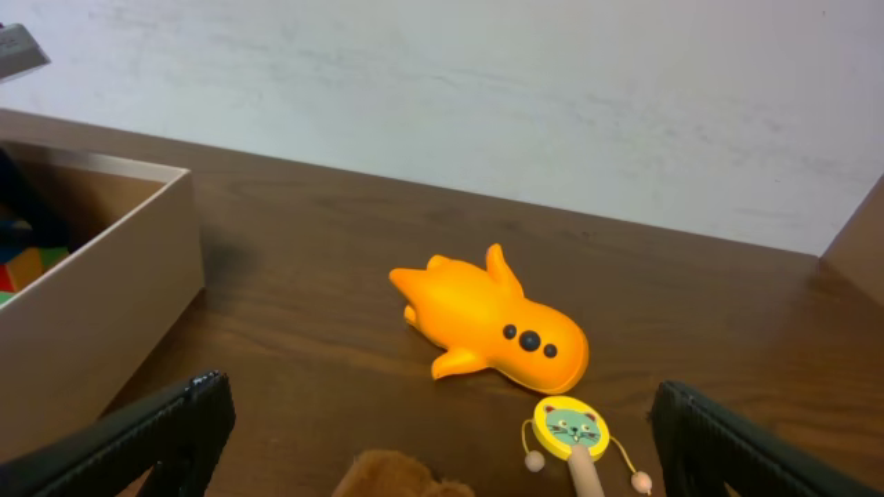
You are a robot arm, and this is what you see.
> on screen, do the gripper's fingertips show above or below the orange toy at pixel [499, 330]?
Below
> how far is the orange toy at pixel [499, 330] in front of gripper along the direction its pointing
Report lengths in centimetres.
18cm
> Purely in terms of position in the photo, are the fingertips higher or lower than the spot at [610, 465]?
Higher
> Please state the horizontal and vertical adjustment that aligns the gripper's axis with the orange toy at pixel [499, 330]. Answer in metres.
Right by 0.04m, down by 0.11m
